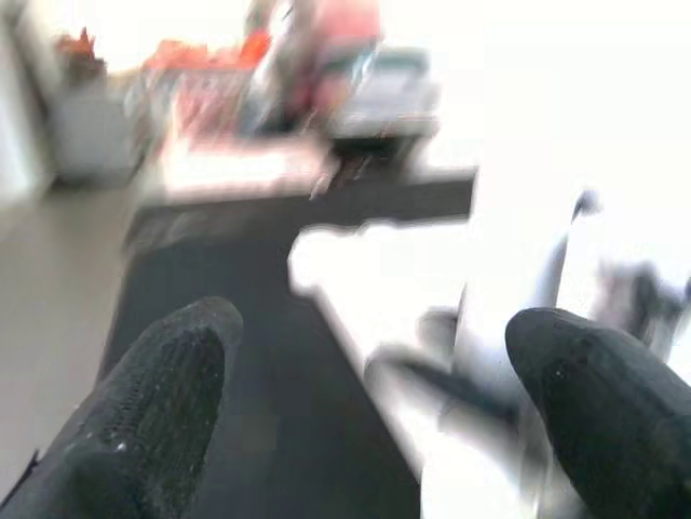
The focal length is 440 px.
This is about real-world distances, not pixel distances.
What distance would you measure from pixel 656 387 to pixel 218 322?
0.251 feet

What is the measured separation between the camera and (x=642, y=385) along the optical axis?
2.59 inches

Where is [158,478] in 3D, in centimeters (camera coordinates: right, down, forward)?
(-2.8, 3.2, 6.2)

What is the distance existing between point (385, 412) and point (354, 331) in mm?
85

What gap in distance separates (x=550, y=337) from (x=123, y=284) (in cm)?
50.1

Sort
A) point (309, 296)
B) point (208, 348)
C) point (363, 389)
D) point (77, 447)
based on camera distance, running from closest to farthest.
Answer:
point (77, 447)
point (208, 348)
point (363, 389)
point (309, 296)

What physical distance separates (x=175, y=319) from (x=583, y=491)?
0.080m

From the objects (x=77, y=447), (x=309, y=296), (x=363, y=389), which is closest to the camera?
(x=77, y=447)

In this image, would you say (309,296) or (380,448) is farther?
(309,296)

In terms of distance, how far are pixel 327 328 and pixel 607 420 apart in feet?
1.164

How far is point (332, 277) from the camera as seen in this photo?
45.8 centimetres

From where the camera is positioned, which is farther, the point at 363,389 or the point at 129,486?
the point at 363,389

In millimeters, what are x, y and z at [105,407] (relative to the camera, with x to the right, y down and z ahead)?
(-35, 21, 61)

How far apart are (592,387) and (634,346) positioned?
1.0cm

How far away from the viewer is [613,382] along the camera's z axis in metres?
0.069

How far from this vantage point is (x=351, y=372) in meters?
0.364

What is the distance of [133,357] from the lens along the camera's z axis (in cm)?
7.1

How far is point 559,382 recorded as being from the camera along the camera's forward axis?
0.081 meters

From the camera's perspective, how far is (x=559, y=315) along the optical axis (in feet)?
0.303

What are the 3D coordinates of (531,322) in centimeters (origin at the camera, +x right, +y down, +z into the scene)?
(4.0, 1.5, 9.6)

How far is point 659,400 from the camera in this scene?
0.206ft

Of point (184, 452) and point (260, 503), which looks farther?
point (260, 503)

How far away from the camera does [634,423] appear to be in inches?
2.55
